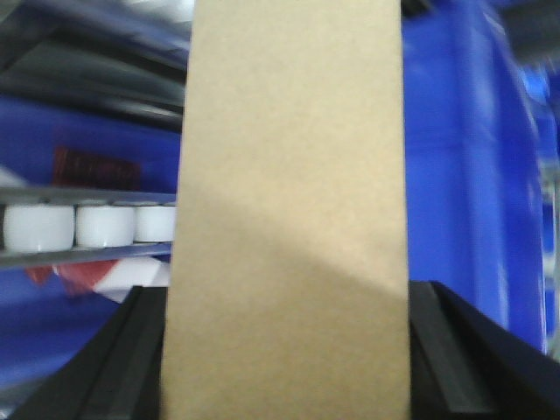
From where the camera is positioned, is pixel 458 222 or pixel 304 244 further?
pixel 458 222

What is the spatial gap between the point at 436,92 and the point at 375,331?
1.079ft

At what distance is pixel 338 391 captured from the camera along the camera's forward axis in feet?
0.280

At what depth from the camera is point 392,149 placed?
94 mm

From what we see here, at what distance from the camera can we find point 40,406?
6.9cm

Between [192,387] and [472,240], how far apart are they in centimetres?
30.6

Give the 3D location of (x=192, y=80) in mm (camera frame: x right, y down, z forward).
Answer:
(-20, -27, 100)

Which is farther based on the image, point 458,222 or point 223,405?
point 458,222

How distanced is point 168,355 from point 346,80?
0.071 metres

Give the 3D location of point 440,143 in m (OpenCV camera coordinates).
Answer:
(0.135, -0.044, 0.365)

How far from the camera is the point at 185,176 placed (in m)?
0.097

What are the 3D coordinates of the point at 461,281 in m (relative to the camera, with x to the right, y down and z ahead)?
(0.146, 0.069, 0.350)

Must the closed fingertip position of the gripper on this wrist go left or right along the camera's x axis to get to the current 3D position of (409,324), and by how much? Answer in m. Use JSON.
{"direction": "right", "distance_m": 0.029}

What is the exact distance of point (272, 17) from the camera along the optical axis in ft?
0.331

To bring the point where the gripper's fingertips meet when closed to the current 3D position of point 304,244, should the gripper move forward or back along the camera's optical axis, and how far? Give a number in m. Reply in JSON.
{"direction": "back", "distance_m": 0.028}

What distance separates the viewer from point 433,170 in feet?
1.213

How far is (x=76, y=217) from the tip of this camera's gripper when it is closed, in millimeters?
238

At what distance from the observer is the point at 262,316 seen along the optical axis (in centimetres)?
8.9

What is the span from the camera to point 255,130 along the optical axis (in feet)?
0.319

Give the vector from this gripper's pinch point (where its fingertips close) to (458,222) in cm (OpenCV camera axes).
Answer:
(14.5, -0.8, 23.3)

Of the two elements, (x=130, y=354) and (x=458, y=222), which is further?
(x=458, y=222)

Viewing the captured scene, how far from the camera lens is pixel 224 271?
0.303 ft

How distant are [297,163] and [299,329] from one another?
3.5cm

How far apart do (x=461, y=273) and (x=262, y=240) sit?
30.1 centimetres
